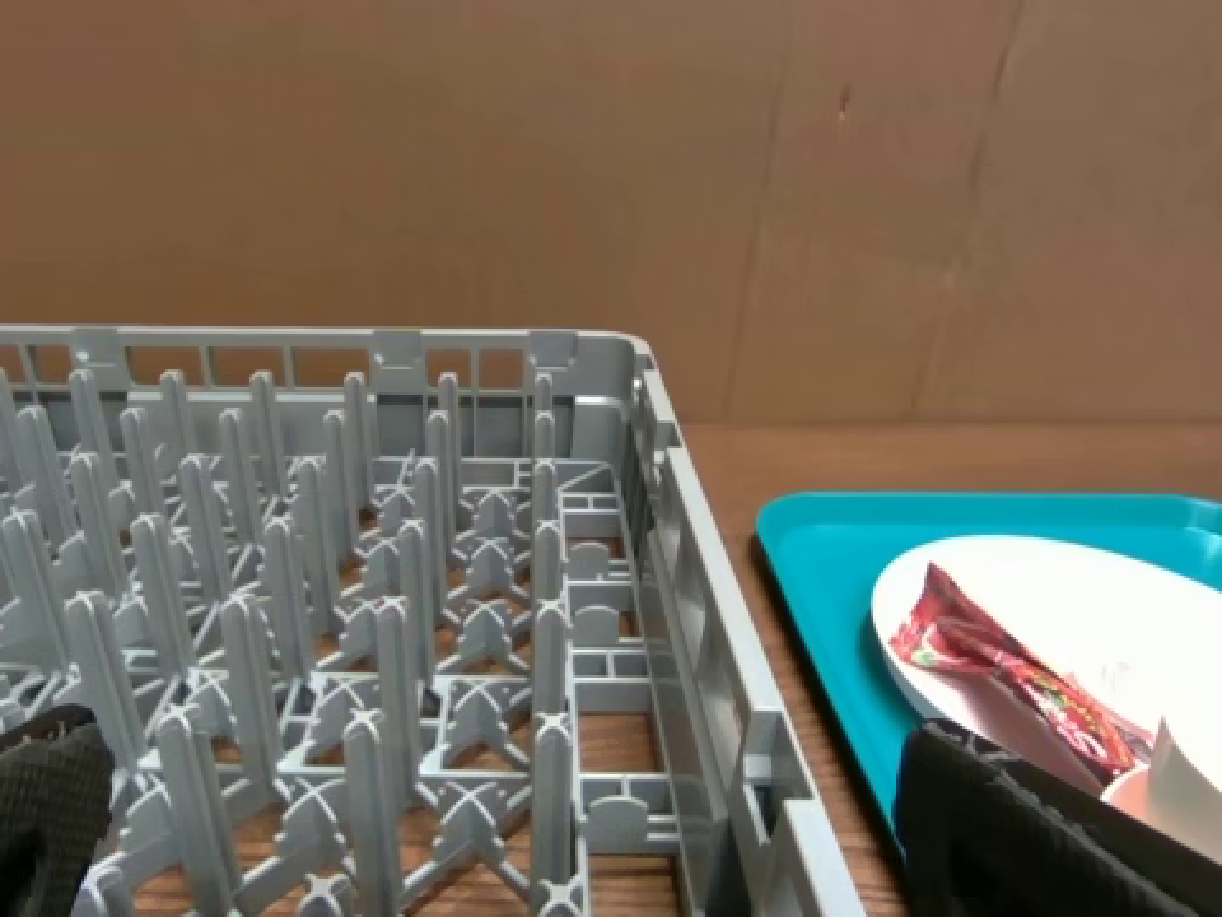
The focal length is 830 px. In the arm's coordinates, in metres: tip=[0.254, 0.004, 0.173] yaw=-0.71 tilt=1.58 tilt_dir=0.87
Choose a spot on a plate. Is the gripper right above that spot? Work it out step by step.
Plate: at (1164, 599)
Where the gripper would land: below the image
Gap right in the image: about 0.320 m
Gap up in the image: about 0.258 m
Image right, in the arm's axes = (cos(yaw), sin(yaw)) = (cos(-0.71), sin(-0.71)) = (0.758, -0.652)
Image up, in the arm's axes = (-sin(yaw), cos(yaw)) = (0.652, 0.758)
Move = gap right * image right + gap up * image up = 0.320 * (0.758, -0.652) + 0.258 * (0.652, 0.758) = (0.411, -0.013) m
Target = tip + move = (0.254, 0.004) + (0.411, -0.013) = (0.665, -0.009) m
Length of the move = sqrt(0.411^2 + (-0.013)^2) = 0.411 m
Lined up (within 0.02 m)? 0.411 >= 0.02, so no
